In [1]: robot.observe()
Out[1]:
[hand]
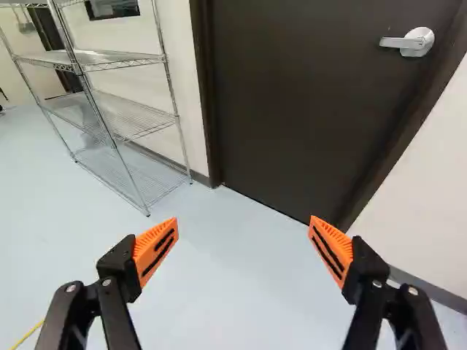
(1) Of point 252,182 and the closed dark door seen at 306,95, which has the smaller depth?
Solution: the closed dark door seen at 306,95
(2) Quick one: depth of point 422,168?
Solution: approx. 0.612 metres
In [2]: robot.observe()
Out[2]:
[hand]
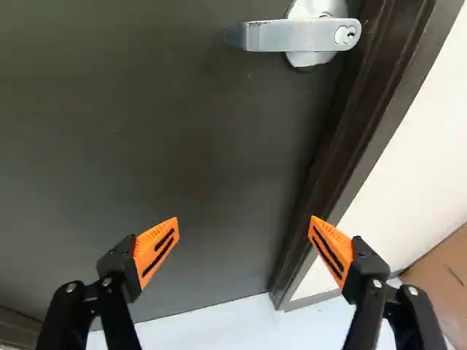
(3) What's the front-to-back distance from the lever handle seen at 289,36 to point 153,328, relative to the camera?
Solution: approx. 0.610 metres
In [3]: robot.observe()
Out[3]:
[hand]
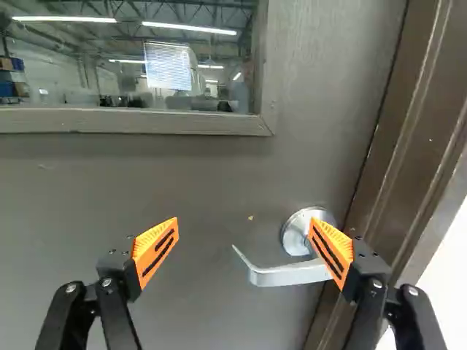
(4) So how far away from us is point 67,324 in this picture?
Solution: approx. 0.081 metres
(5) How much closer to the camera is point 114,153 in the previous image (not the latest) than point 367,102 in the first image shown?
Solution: 0.395 metres
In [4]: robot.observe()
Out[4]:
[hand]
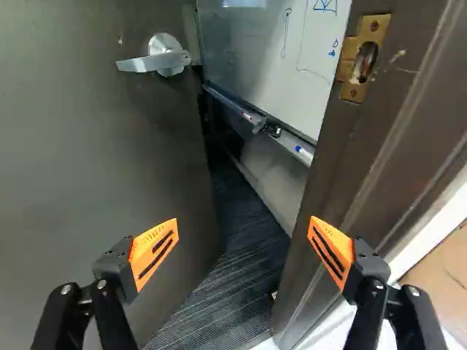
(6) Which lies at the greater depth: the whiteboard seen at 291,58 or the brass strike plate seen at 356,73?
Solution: the whiteboard
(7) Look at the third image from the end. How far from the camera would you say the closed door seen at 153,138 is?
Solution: approx. 0.257 metres
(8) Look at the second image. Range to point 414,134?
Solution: approx. 0.286 metres
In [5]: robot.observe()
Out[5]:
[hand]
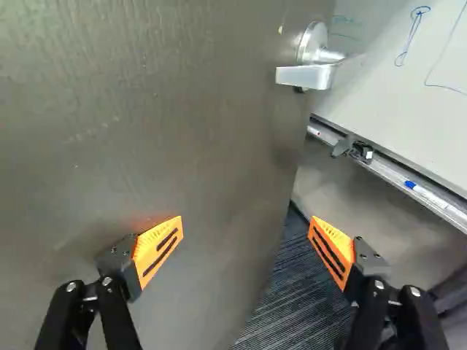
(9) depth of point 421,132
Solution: approx. 0.507 metres
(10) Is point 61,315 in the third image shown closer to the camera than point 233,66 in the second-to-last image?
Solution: yes
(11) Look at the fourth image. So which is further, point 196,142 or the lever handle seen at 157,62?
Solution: point 196,142
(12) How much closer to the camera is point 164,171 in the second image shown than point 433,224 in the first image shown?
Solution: 0.382 metres
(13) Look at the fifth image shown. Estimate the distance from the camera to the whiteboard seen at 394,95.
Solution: approx. 0.546 metres
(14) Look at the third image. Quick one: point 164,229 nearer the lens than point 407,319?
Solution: no
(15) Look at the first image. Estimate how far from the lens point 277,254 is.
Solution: approx. 1.012 metres
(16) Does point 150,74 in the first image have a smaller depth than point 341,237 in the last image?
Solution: no
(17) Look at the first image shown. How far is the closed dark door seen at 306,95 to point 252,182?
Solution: approx. 0.648 metres
